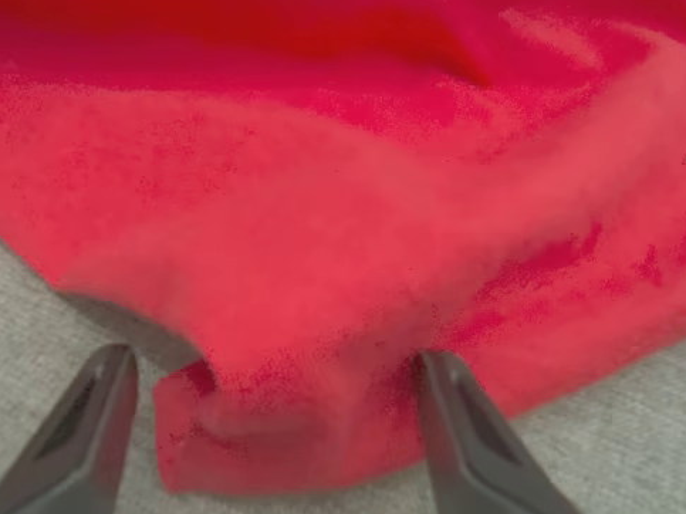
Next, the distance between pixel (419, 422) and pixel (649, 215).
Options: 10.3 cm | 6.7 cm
6.7 cm

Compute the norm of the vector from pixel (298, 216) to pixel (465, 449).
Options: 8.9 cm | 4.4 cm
4.4 cm

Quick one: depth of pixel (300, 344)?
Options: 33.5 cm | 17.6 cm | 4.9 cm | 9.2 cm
9.2 cm

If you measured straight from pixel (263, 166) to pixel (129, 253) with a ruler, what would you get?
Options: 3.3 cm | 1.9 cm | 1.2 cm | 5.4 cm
3.3 cm

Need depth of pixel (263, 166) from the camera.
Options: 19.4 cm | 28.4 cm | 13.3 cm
13.3 cm

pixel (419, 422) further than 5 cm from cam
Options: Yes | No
Yes

